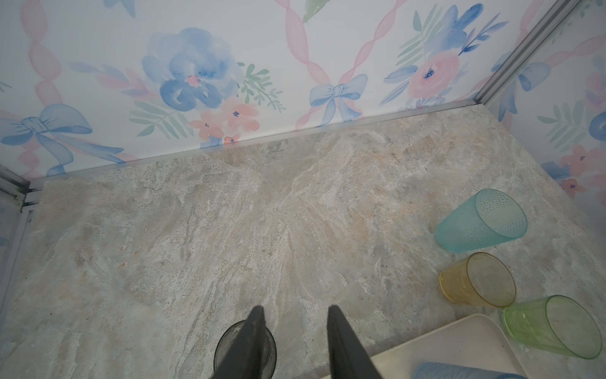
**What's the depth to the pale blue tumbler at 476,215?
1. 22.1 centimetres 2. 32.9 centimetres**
2

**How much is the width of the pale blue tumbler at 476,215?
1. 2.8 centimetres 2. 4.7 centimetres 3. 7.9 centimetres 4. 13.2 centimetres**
3

